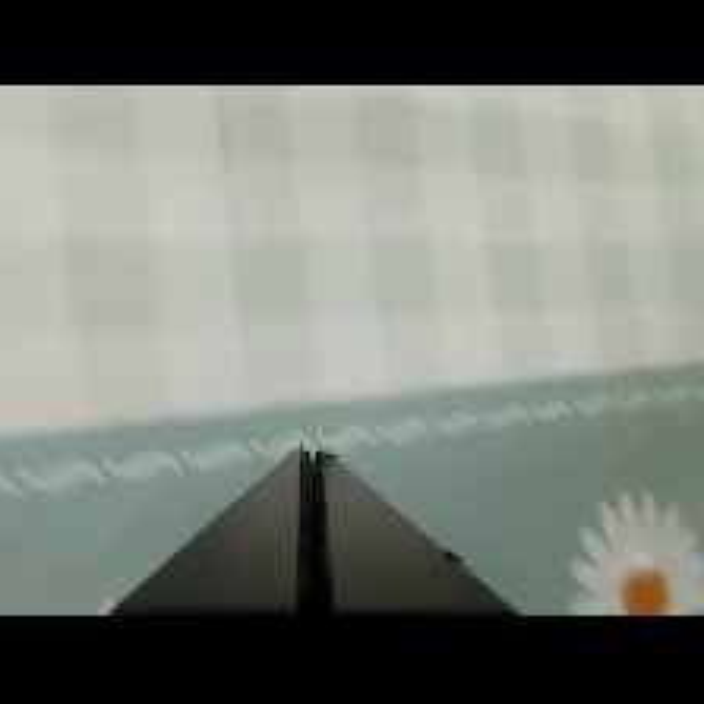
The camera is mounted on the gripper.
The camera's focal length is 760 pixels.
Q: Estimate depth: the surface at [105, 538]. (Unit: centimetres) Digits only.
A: 32.5
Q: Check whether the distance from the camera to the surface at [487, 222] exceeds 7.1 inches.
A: Yep
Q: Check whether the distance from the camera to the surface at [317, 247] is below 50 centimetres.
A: Yep
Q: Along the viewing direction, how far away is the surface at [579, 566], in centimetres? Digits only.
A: 43.9
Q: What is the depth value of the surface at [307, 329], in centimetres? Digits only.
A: 38.3
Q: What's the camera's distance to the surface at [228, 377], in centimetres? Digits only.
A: 36.0
